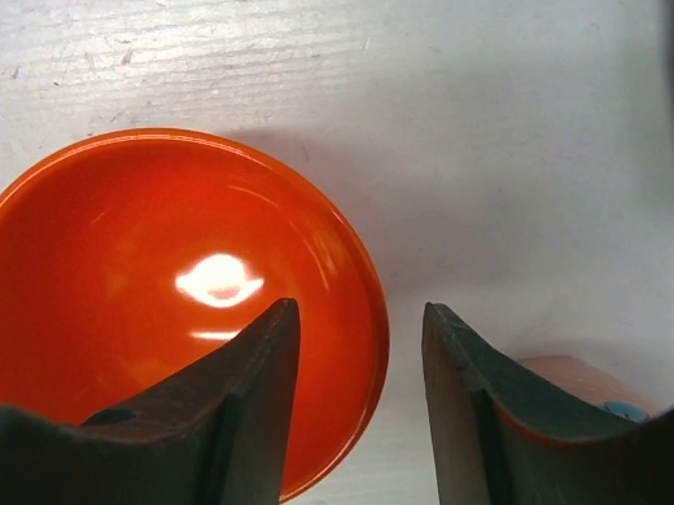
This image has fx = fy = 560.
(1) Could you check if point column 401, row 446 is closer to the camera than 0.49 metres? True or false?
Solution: True
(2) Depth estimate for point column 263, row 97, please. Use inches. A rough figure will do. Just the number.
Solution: 7
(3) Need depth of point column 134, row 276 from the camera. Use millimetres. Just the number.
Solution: 179
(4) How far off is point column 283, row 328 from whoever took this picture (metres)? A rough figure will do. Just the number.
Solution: 0.12
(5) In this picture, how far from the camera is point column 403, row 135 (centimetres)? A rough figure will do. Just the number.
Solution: 19
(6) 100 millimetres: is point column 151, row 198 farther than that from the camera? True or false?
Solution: True
